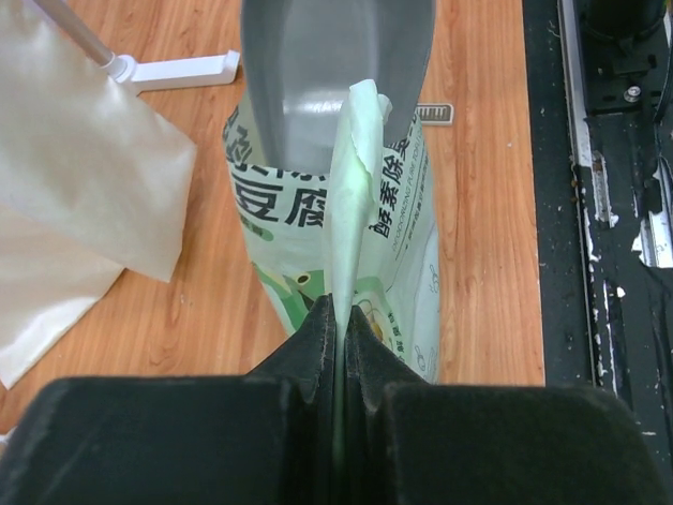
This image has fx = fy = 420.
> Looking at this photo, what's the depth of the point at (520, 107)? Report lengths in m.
Estimated at 0.406 m.
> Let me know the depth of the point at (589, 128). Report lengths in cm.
It's 38.1 cm away.
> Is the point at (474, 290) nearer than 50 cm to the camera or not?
yes
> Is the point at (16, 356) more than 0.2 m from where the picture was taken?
yes
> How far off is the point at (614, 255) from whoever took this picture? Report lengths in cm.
The camera is 33.9 cm from the point at (614, 255).
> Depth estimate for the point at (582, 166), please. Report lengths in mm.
371 mm, roughly.
